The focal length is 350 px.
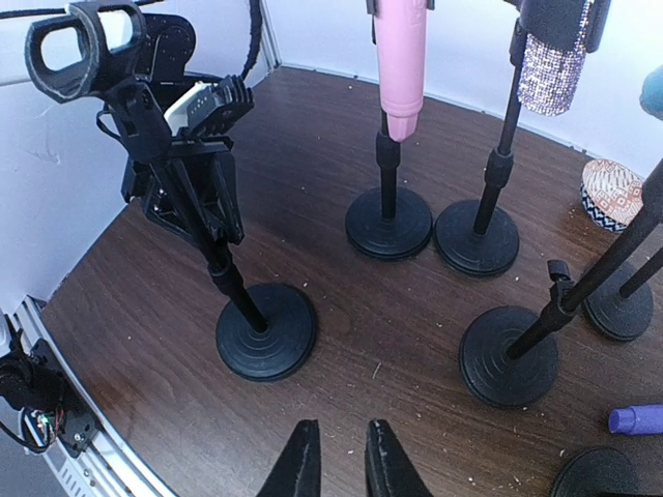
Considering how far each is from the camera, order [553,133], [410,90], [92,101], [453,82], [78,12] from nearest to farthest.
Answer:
[78,12]
[410,90]
[92,101]
[553,133]
[453,82]

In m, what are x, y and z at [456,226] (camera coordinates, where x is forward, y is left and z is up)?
(0.404, -0.143, 0.024)

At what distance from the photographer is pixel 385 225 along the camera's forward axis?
0.416 m

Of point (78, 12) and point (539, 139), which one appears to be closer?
point (78, 12)

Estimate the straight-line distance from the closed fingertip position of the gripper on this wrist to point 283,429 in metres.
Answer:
0.269

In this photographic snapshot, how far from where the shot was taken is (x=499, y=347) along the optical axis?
0.319 m

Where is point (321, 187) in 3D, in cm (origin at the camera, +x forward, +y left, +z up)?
(49.0, 2.1, 8.1)

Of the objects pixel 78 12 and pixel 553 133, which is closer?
pixel 78 12

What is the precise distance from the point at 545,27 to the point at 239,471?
0.435 meters

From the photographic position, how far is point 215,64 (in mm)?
633

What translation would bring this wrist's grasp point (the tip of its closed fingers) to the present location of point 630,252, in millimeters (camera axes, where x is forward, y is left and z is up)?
(44, -149, 51)

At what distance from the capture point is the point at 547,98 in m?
0.177

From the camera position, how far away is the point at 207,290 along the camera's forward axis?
42.0cm

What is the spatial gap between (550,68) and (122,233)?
0.584 meters

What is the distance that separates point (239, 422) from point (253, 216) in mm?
270

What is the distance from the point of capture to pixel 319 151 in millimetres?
532

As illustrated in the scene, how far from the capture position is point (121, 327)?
15.93 inches

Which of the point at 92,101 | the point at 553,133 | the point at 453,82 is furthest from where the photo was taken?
the point at 453,82

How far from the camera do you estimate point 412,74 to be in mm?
211

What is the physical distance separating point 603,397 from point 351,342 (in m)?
0.295

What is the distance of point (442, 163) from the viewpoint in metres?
0.490

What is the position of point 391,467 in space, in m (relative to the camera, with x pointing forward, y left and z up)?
(0.065, -0.012, -0.048)

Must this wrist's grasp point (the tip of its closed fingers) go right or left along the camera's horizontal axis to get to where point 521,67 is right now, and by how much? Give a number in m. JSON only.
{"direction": "right", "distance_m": 0.127}

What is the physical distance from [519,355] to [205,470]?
0.339m

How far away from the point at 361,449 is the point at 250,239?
292 millimetres

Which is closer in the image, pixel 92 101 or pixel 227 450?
pixel 227 450

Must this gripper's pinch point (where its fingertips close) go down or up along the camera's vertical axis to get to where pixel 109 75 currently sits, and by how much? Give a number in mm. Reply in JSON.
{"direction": "up", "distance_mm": 133}
